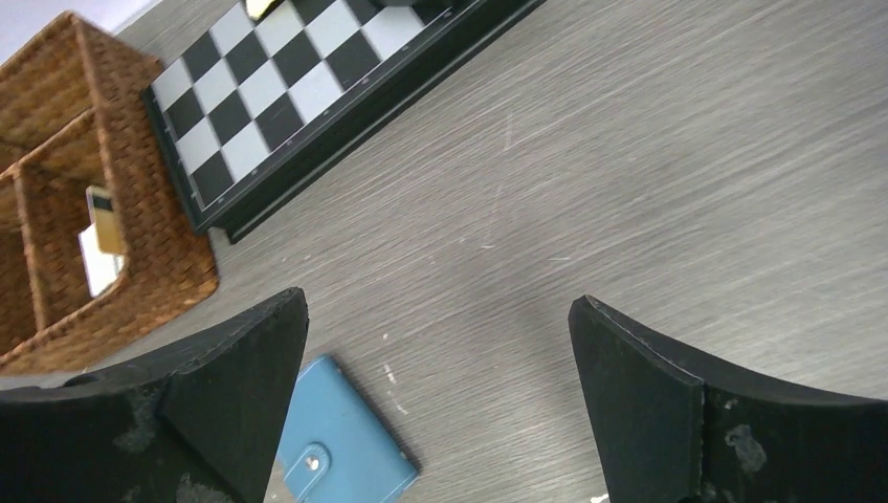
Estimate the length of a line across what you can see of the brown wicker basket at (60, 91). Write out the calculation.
Physical size ≈ 27.8 cm
Edges: (108, 36), (108, 354)
Apparent size = 354 − 36 = 318 px
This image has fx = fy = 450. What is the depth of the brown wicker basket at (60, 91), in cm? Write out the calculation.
Distance = focal length × physical size / apparent size = 450 × 27.8 / 318 = 39.3 cm
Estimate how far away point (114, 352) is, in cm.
39.7
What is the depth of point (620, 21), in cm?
30.1
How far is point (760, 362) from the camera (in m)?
0.244
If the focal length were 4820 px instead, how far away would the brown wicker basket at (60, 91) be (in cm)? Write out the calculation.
Distance = focal length × physical size / apparent size = 4820 × 27.8 / 318 = 421.4 cm
